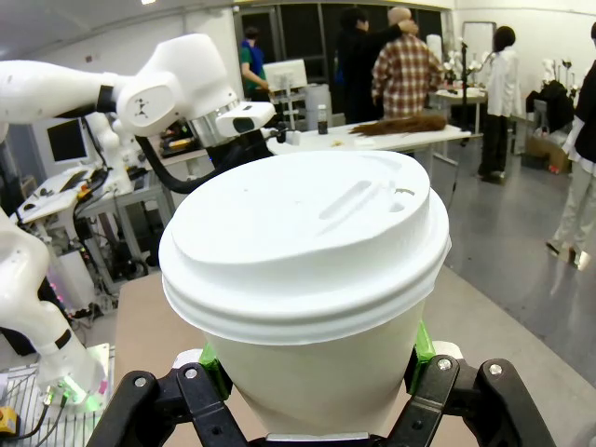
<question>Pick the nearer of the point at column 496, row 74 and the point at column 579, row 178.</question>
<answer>the point at column 579, row 178</answer>
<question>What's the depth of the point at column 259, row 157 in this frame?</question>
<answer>around 0.53 m</answer>
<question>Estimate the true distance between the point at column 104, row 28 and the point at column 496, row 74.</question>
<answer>around 5.45 m</answer>
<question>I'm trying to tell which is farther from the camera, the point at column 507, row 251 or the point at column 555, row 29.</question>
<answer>the point at column 555, row 29</answer>
